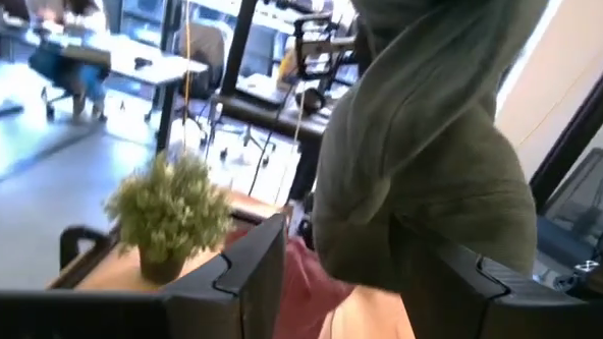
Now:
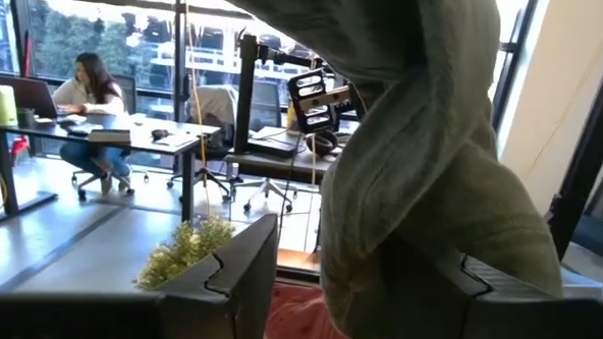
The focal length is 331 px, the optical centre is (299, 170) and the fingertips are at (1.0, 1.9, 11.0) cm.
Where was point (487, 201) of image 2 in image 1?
[484, 162]
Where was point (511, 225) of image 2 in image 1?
[503, 188]
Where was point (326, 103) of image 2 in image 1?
[329, 51]
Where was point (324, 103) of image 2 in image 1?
[327, 51]
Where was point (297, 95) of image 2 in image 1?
[301, 38]
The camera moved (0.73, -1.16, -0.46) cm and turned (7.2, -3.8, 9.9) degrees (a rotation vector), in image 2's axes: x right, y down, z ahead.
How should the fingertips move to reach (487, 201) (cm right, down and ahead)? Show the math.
Match in image 1: (484, 162)
Lens distortion: small
With the camera's turn undone = (484, 162) rotated by (-7.2, 3.8, -9.9) degrees = (513, 169)
Parallax in y = 169 - 201 = -32 px
Pixels from centre = 169 - 170 = -1 px
Depth = (focal length * move down - pixels from centre * move ahead) / parallax = (331 * (-1.16) - (-1) * (-0.46)) / (-32) = (-383.96 - 0.46) / (-32) = -384.42 / (-32) = 12.0 cm
Right of the camera = (x - centre x) * depth / focal length = (487 - 299) * 12.0 / 331 = 6.8 cm
Down from the camera = (y - centre y) * depth / focal length = (201 - 170) * 12.0 / 331 = 1.1 cm
From the fingertips = (right, down, depth) - fingertips = (6.8, 1.1, 12.0) - (1.0, 1.9, 11.0) = (5.8, -0.8, 1.0) cm
Between the fingers? no
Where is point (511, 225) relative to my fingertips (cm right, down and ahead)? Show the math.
Match in image 1: (503, 188)
Lens distortion: small
With the camera's turn undone = (503, 188) rotated by (-7.2, 3.8, -9.9) degrees = (540, 192)
Parallax in y = 192 - 225 = -33 px
Pixels from centre = 192 - 170 = 22 px
Depth = (focal length * move down - pixels from centre * move ahead) / parallax = (331 * (-1.16) - 22 * (-0.46)) / (-33) = (-383.96 - (-10.12)) / (-33) = -373.84 / (-33) = 11.3 cm
Right of the camera = (x - centre x) * depth / focal length = (511 - 299) * 11.3 / 331 = 7.2 cm
Down from the camera = (y - centre y) * depth / focal length = (225 - 170) * 11.3 / 331 = 1.9 cm
From the fingertips = (right, down, depth) - fingertips = (7.2, 1.9, 11.3) - (1.0, 1.9, 11.0) = (6.2, 0.0, 0.3) cm
Between the fingers? no
